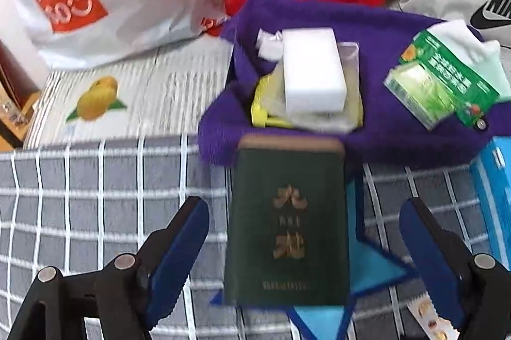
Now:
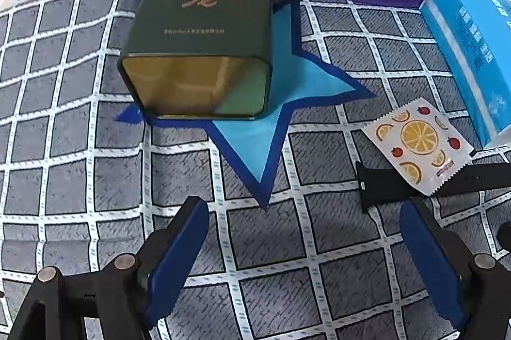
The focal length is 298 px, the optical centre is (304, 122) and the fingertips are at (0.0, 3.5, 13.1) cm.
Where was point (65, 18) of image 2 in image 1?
[130, 181]
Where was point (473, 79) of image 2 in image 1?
[504, 251]
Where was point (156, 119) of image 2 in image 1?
[245, 305]
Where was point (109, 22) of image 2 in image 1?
[182, 201]
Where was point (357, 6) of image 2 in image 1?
[414, 174]
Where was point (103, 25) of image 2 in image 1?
[176, 203]
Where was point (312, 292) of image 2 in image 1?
out of view
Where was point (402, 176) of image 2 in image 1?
out of view
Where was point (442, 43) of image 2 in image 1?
[485, 204]
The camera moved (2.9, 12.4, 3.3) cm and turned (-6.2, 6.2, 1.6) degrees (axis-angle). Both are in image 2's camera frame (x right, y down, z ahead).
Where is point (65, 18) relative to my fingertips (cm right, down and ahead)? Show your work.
In image 1: (130, 181)
Lens distortion: too large to triangulate
Depth ≈ 18.6 cm
Right of the camera ≈ -21.0 cm
Down from the camera ≈ -9.1 cm
Offset = (right, down, depth) - fingertips = (-21.0, -9.1, 18.6) - (0.0, 3.5, 13.1) = (-21.0, -12.6, 5.5) cm
If I closed now, would that point be between the fingertips? no
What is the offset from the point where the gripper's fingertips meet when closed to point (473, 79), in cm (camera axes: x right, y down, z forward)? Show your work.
In image 1: (504, 251)
Lens distortion: too large to triangulate
Depth ≈ 20.7 cm
Right of the camera ≈ 13.4 cm
Down from the camera ≈ -3.4 cm
Offset = (right, down, depth) - fingertips = (13.4, -3.4, 20.7) - (0.0, 3.5, 13.1) = (13.4, -6.9, 7.6) cm
If I closed now, would that point be between the fingertips? no
